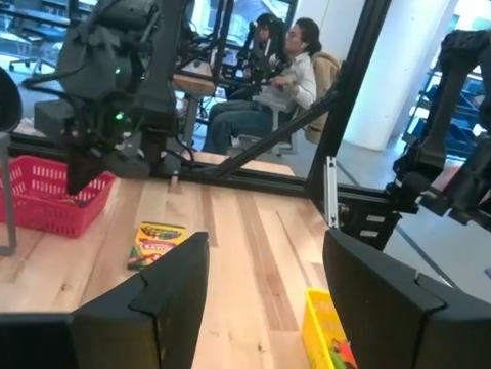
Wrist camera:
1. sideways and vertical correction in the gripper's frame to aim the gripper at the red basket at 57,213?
10.0 in left and 5.0 in down.
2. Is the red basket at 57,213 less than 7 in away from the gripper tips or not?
Nope.
